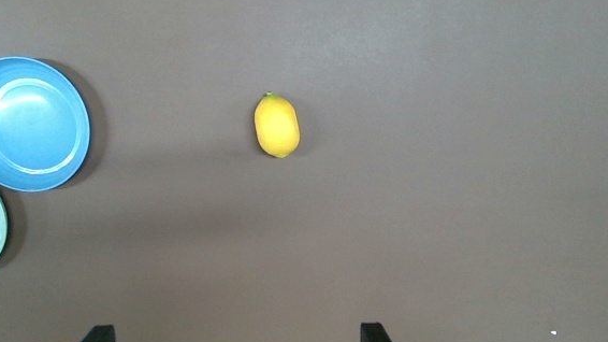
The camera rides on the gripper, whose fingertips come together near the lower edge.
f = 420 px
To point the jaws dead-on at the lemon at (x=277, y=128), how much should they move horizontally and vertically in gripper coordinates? right: 29mm, then up: 80mm
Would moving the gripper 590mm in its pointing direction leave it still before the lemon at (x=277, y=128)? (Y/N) N
